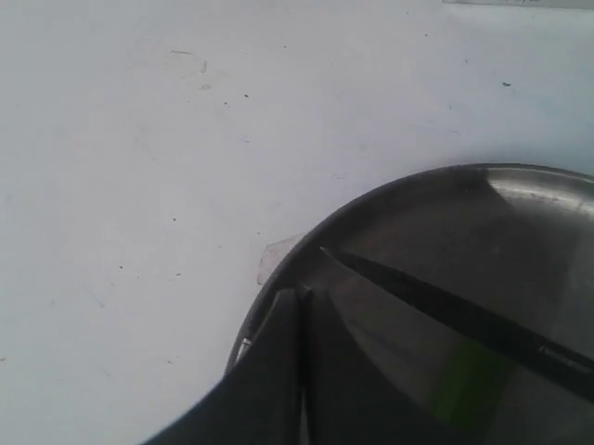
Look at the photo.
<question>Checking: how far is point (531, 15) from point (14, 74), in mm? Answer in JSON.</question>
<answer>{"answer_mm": 381}</answer>
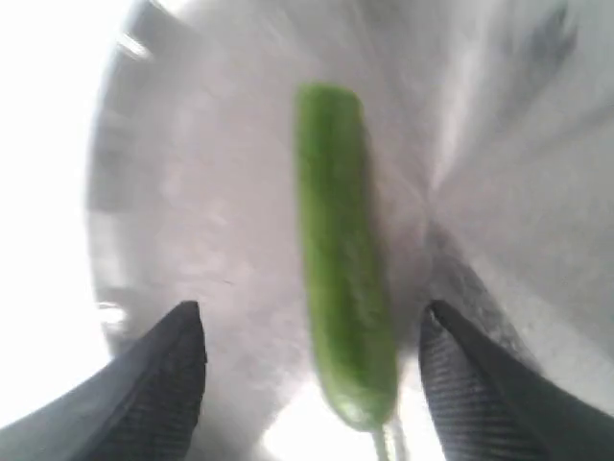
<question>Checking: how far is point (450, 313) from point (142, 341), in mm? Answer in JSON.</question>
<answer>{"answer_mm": 66}</answer>
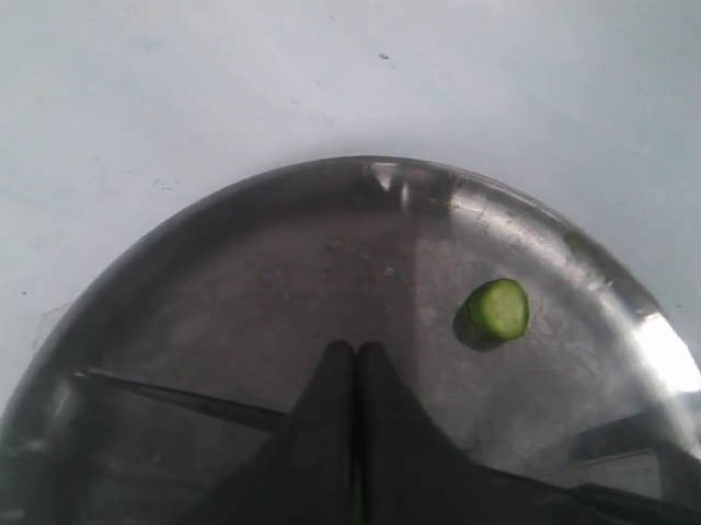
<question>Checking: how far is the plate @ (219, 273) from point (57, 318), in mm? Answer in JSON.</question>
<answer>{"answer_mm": 54}</answer>
